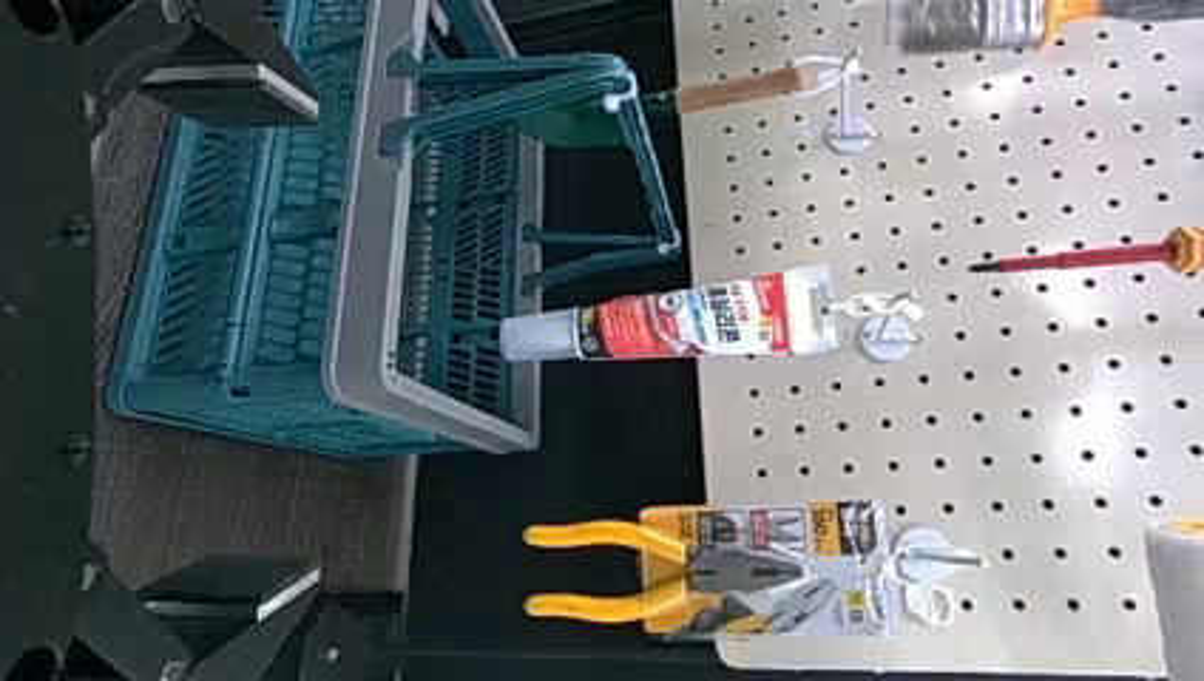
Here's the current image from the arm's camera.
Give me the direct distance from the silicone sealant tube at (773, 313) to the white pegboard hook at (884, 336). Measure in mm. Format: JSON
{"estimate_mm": 122}
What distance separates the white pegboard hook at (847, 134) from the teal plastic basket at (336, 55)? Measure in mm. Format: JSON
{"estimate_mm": 381}
